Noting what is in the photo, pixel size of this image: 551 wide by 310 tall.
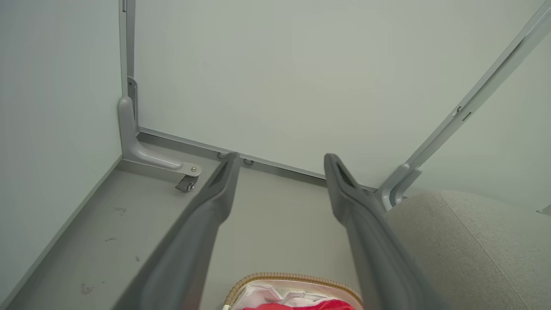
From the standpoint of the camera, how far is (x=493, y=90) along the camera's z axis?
63.6 cm

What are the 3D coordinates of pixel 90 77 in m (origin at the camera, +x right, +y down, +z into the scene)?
(-0.325, -0.122, 0.350)

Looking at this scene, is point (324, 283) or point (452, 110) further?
point (452, 110)

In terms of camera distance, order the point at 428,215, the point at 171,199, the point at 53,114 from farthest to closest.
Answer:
the point at 171,199
the point at 428,215
the point at 53,114

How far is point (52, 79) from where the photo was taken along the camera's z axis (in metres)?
0.273

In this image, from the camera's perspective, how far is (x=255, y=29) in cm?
50.8

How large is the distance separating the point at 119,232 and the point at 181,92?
395mm

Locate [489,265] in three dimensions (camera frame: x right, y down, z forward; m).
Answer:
(0.411, 0.229, 0.378)

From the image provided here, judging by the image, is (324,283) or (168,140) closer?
(324,283)

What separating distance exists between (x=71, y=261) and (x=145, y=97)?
1.423 ft

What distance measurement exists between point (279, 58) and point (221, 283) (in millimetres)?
580

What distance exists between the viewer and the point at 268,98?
62.2 centimetres

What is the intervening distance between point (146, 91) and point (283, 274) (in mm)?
594

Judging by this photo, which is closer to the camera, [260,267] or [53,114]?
[53,114]

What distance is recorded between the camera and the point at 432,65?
22.87 inches

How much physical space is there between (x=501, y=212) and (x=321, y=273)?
486 millimetres

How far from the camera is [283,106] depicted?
63.8 centimetres

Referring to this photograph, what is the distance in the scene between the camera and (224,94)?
60.7 centimetres

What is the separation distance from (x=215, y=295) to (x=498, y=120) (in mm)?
1042

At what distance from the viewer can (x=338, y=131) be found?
2.307 ft

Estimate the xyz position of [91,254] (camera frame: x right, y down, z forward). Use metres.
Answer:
(-0.406, 0.235, 0.432)

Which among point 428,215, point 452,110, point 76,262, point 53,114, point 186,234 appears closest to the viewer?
point 186,234

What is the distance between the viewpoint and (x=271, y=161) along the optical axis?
77.2cm
